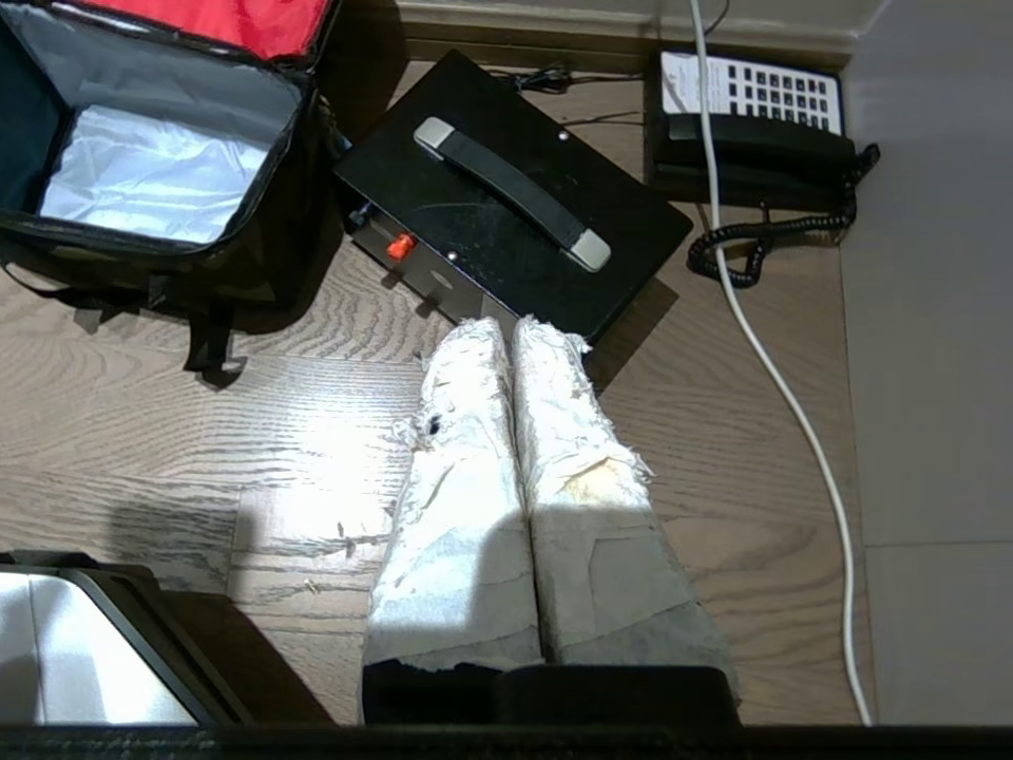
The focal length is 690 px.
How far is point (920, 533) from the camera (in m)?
0.585
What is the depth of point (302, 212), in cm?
65.3
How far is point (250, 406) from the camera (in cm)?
68.3
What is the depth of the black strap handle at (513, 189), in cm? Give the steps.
Actual size ≈ 20.2 cm
Endpoints: (422, 121), (607, 260)
Apparent size = √((607 − 422)² + (260 − 121)²) = 231 px
Depth = focal length × actual size / apparent size = 690 × 20.2 / 231 = 60.3 cm
